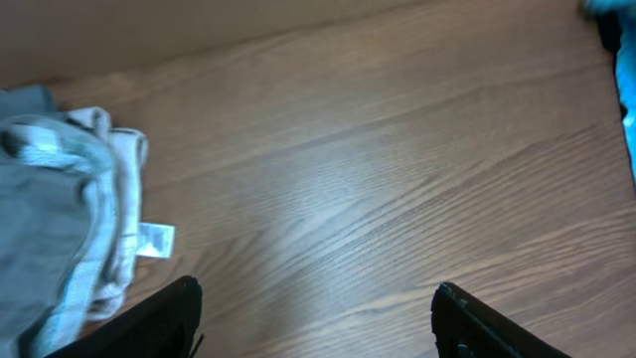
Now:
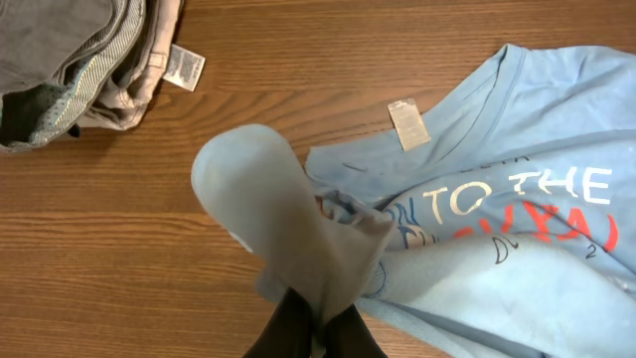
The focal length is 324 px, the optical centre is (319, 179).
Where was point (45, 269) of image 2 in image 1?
out of view
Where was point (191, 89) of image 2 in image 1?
[166, 255]
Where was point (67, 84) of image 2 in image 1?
[59, 298]
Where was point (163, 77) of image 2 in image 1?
[137, 252]
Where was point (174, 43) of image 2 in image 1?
[141, 221]
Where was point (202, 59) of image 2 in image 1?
[170, 228]
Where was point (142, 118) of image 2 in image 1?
[126, 296]
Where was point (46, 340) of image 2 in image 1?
out of view
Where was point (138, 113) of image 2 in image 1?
[122, 294]
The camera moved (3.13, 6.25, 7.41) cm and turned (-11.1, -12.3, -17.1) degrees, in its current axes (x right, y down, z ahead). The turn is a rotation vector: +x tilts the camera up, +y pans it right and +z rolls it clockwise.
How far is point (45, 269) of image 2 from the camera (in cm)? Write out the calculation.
Match in image 1: out of view, so can't triangulate
Depth by eye ≈ 33.8 cm
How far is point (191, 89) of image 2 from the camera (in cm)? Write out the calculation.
Match in image 1: (166, 255)
Lens distortion: small
Without the rotation = (166, 255) rotated by (11.1, 12.3, 17.1) degrees = (240, 154)
Parallax in y = 154 - 89 = 65 px
Pixels from centre = 154 - 179 = -25 px
Depth = (focal length × move down - pixels from centre × move ahead) / parallax = (324 × 6.25 - (-25) × 7.41) / 65 = (2025 - (-185.25)) / 65 = 2210.25 / 65 = 34.0 cm
